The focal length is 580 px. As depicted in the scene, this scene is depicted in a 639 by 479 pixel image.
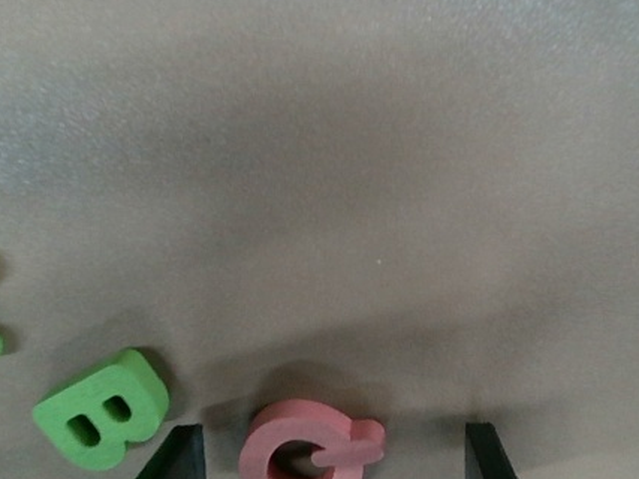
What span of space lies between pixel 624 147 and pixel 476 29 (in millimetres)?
43

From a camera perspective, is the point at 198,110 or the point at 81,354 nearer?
the point at 198,110

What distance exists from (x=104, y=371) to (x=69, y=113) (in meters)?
0.063

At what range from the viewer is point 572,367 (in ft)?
0.463

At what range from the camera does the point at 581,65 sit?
12.0cm

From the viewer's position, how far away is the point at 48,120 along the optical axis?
13.8 cm

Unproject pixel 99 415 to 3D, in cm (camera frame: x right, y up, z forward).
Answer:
(-5.6, -4.5, 15.2)

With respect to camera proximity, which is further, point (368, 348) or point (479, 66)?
point (368, 348)

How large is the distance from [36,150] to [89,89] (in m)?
0.020

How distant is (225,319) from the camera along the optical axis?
0.487 feet

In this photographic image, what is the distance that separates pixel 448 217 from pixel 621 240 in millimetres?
41

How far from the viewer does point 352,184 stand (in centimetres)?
13.4

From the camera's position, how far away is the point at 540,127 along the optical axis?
12.5 centimetres

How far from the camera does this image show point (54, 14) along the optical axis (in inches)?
5.16

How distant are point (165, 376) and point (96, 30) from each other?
86 mm

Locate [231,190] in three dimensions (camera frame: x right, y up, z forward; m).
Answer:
(-0.020, 0.011, 0.138)

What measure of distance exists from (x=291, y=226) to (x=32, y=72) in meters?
0.068

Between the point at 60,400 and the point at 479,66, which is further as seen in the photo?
the point at 60,400

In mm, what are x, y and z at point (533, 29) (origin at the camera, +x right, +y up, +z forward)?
(46, 45, 119)

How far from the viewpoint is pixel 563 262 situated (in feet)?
0.438

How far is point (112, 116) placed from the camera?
5.37 inches
